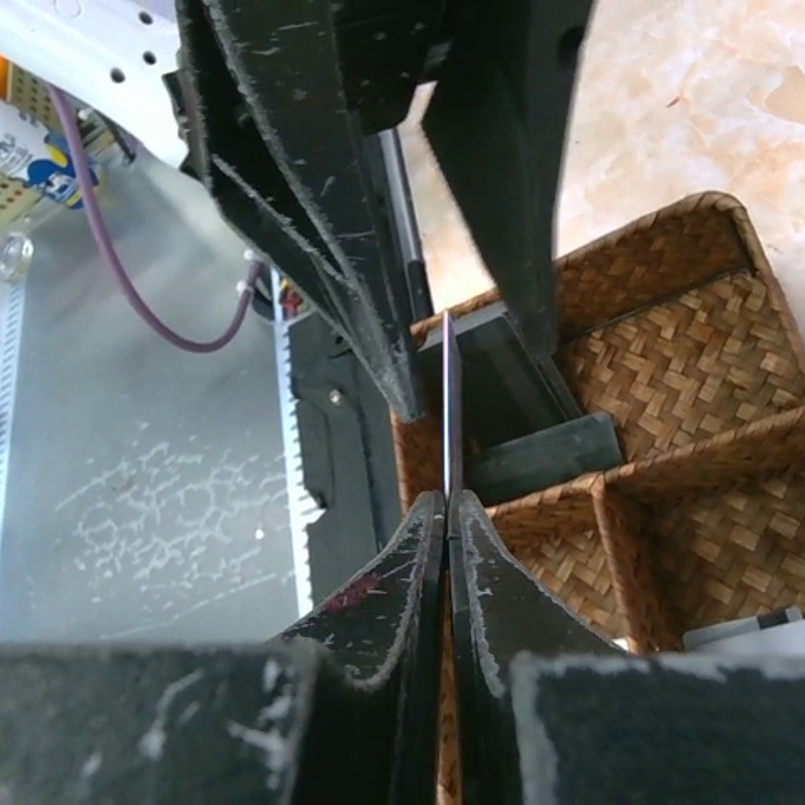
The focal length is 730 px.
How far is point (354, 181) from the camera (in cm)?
14.7
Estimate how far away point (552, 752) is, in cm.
3.2
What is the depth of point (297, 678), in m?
0.034
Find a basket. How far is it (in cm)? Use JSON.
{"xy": [721, 532], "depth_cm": 34.5}
